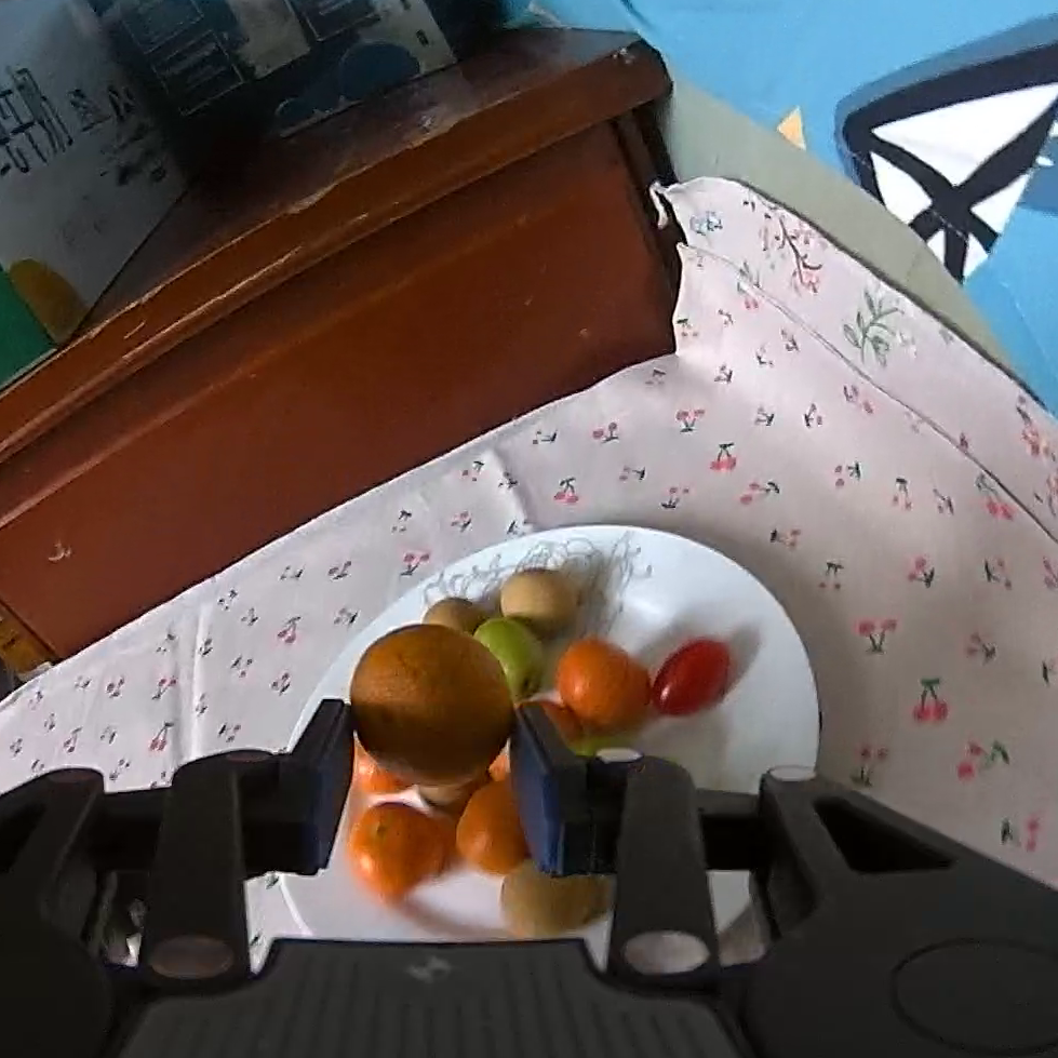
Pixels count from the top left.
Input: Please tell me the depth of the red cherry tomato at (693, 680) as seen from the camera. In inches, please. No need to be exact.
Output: 10 in.
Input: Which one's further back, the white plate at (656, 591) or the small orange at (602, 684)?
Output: The white plate.
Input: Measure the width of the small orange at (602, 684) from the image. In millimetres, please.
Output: 35 mm.
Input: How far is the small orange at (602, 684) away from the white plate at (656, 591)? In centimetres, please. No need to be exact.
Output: 6 cm.
